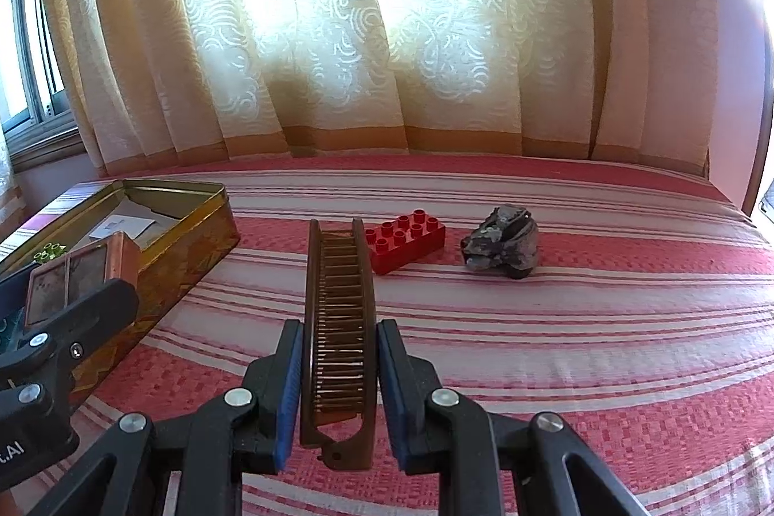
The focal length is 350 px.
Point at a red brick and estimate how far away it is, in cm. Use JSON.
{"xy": [408, 240], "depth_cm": 25.5}
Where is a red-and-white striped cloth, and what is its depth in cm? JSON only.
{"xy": [591, 361], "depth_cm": 15.7}
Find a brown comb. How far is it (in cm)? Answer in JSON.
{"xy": [340, 326], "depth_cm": 11.8}
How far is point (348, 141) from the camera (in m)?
0.45
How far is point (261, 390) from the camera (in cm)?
8.3
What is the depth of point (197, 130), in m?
0.47
